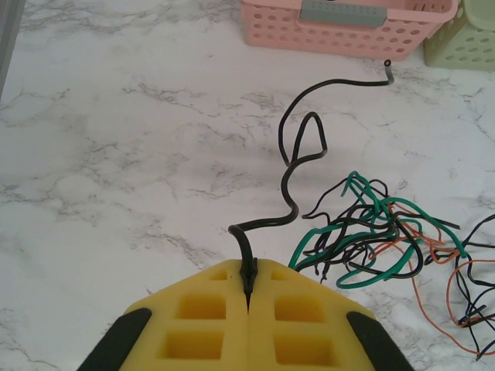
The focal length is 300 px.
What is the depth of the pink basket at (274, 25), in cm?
30.5
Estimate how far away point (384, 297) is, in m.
0.299
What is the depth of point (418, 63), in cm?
35.8
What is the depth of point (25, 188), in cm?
32.5
